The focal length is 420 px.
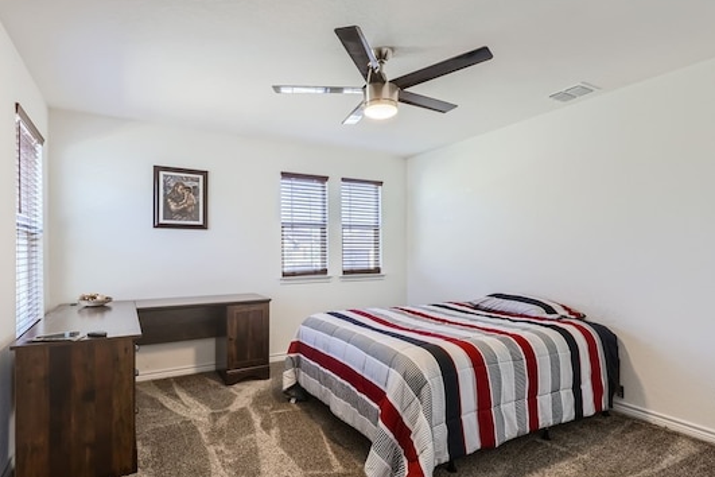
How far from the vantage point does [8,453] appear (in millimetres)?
2224

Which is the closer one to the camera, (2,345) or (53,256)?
(2,345)

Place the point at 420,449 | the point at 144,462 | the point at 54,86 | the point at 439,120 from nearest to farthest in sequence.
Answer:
the point at 420,449
the point at 144,462
the point at 54,86
the point at 439,120

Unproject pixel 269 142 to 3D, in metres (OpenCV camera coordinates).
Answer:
(-0.96, -1.04, 4.54)

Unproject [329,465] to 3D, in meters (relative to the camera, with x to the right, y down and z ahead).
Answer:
(-0.16, 1.28, 2.33)

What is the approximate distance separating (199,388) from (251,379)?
447 mm

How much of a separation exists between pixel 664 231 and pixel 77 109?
471 centimetres

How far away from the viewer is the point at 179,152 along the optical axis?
160 inches

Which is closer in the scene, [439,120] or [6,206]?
[6,206]

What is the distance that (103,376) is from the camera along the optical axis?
2164mm

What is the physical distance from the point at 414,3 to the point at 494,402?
2150 millimetres

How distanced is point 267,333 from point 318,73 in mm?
2324

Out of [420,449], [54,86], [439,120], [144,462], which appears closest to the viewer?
[420,449]

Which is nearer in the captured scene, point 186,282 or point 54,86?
point 54,86

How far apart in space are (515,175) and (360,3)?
2.56 meters

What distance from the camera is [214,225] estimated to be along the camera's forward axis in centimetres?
423

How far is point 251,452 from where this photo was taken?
8.10ft

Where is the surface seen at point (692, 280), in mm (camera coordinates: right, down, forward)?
(2215, 283, 2834)

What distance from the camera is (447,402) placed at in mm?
2176

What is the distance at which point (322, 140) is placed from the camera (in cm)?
459

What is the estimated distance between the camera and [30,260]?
292cm

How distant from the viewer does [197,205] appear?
13.5ft

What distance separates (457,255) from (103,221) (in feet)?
11.7
